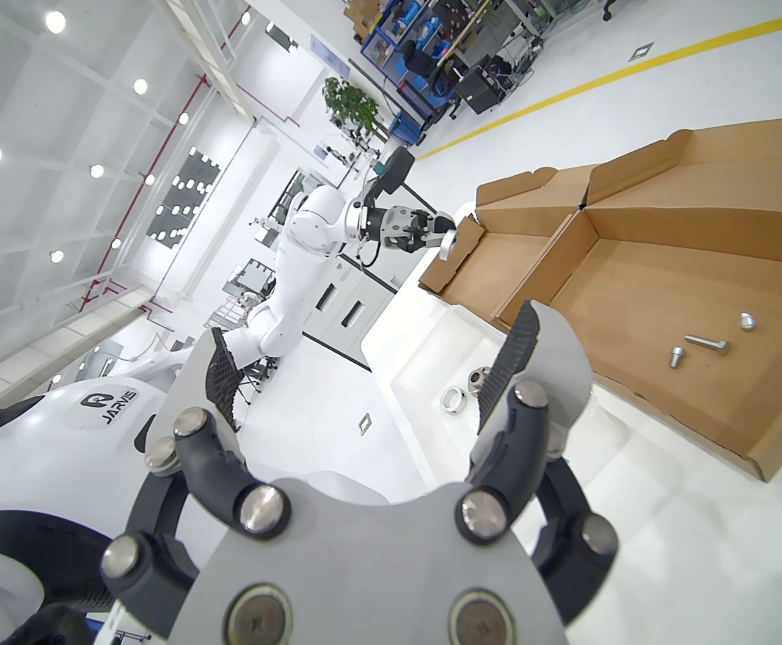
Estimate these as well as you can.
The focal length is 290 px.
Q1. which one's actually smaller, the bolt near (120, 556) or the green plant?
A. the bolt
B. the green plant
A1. A. the bolt

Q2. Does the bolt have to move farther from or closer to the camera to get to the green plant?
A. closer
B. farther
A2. B. farther

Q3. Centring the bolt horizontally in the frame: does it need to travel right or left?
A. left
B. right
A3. B. right

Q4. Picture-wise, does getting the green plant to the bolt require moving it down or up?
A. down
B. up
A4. A. down

